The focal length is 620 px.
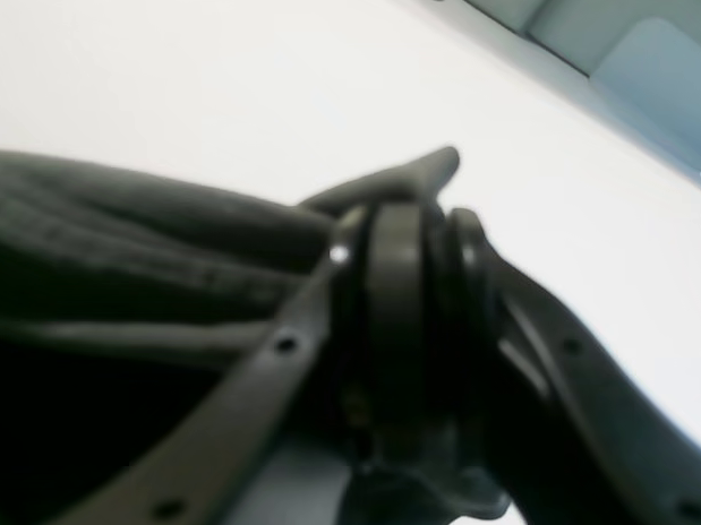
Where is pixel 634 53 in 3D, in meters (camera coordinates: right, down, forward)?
(0.344, -0.252, 0.731)

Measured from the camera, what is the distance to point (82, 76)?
0.33 m

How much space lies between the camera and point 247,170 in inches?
13.57

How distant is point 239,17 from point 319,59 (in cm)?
6.0

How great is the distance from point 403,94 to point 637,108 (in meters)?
0.43

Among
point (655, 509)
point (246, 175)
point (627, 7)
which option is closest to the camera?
point (655, 509)

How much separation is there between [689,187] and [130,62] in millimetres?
643

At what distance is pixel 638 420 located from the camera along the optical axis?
0.07 m

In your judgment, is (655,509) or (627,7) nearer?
(655,509)

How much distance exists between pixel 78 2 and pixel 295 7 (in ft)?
0.57

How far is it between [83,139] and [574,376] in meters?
0.28

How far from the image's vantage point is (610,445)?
0.06 meters

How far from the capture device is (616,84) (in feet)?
2.49

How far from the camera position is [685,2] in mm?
682

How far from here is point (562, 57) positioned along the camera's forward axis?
2.467 feet

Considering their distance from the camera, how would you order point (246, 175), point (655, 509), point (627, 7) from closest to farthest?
1. point (655, 509)
2. point (246, 175)
3. point (627, 7)

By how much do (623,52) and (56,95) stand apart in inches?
25.64

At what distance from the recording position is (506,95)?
23.51 inches

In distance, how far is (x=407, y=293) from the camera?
0.09 meters

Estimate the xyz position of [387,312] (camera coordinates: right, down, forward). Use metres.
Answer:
(0.006, 0.008, 0.094)

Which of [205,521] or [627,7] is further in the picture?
[627,7]

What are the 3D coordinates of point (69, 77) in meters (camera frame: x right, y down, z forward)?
(-0.135, -0.089, 0.324)
